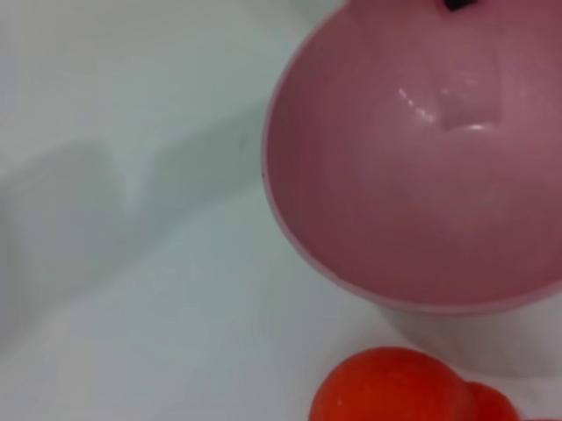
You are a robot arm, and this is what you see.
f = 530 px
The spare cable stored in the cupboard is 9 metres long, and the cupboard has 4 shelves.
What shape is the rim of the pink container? The rim is round and curved.
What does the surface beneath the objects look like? It is a plain, pale, whitish surface with soft shadows on it.
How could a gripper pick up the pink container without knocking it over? It could pinch the container gently by its rim and lift it straight up.
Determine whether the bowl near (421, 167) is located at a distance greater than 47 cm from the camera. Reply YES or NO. NO.
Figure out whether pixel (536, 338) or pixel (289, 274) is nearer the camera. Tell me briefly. For pixel (289, 274) versus pixel (536, 338), closer to the camera is pixel (536, 338).
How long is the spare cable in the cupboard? The spare cable is 9 metres long.
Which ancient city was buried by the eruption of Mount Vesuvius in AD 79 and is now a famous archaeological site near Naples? The city was Pompeii.
